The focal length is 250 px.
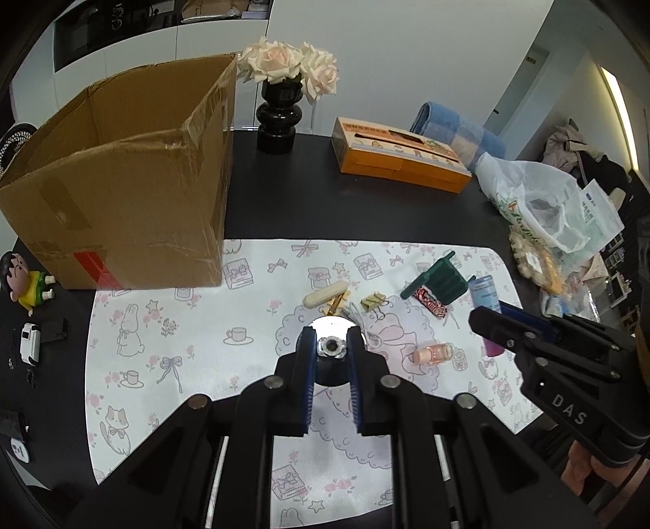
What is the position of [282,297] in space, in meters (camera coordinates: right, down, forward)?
(-0.064, 0.038, 0.319)

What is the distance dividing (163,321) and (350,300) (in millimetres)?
253

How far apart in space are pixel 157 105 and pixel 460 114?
5.271ft

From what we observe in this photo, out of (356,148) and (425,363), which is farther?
(356,148)

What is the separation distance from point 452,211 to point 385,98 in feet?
3.208

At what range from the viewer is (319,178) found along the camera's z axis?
1.513ft

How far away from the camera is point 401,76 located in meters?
0.984

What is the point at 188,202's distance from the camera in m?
0.175

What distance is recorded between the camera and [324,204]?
1.396ft

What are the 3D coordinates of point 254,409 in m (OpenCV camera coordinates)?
(-0.022, 0.040, 0.061)

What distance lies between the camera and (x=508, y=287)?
17.65 inches

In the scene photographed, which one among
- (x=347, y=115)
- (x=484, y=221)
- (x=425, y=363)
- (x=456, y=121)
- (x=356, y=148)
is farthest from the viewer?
(x=347, y=115)

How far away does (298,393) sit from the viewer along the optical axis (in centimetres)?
7.1

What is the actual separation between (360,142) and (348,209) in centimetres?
15.3

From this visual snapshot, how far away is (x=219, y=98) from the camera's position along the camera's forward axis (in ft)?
0.634

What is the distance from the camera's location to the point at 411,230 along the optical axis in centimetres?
44.8

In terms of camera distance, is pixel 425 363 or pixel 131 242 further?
pixel 425 363
